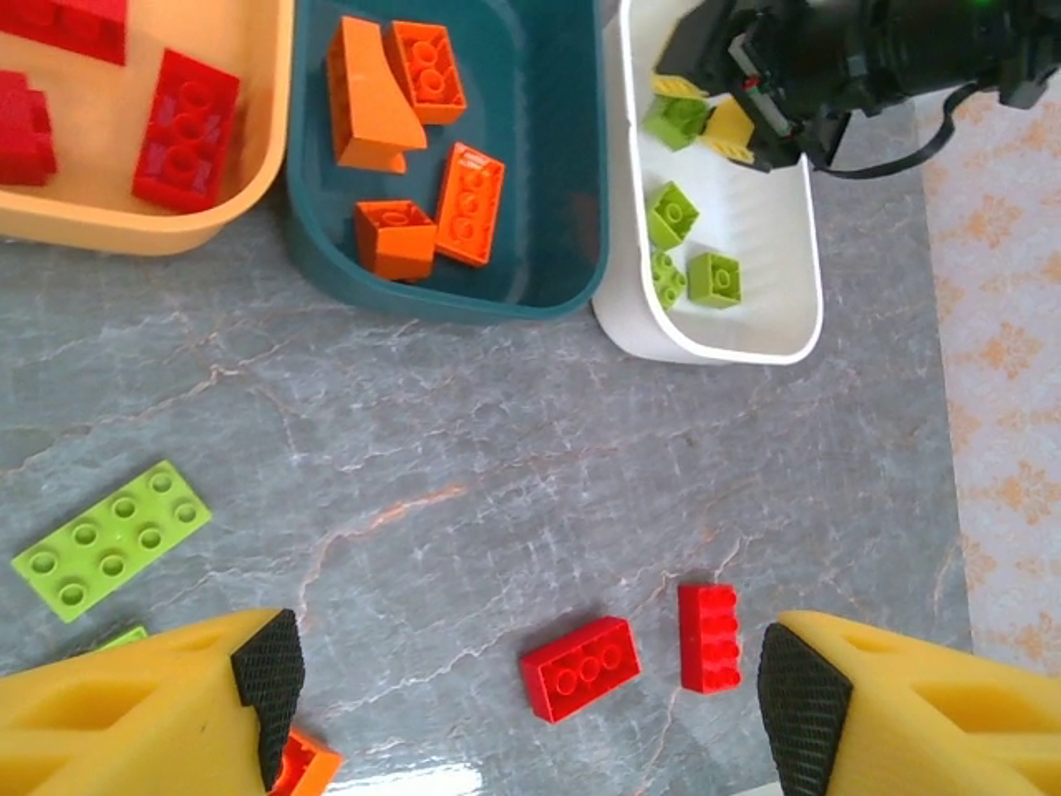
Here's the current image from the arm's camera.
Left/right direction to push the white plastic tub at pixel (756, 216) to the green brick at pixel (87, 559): left.
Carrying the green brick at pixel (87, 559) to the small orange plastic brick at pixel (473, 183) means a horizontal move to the right in the frame.
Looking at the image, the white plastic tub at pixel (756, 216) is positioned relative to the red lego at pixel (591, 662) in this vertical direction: up.
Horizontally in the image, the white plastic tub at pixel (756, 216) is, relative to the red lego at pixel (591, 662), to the right.
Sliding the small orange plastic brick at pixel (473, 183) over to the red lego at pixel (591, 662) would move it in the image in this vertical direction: down.
